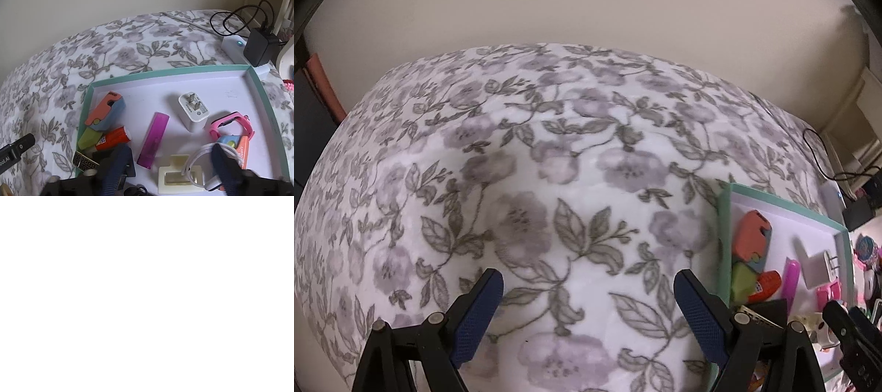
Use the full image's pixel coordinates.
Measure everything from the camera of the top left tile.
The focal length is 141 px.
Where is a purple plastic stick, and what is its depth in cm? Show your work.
Position in the image: (153, 140)
Edge pixels: (143, 167), (162, 113)
Span in the image = sqrt((162 - 143)^2 + (167 - 113)^2) = 57 px
Physical span ≈ 8.1 cm
Depth = focal length * physical span / span in the image = 141 * 8.1 / 57 = 20.0 cm
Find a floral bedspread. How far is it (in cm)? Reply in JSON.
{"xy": [128, 46], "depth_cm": 30.6}
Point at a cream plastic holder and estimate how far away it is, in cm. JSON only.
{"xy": [177, 177], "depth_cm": 15.1}
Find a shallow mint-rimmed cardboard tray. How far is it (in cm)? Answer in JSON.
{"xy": [266, 106], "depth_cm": 18.8}
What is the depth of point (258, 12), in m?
0.38
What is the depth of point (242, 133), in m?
0.19
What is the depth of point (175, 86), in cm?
23.8
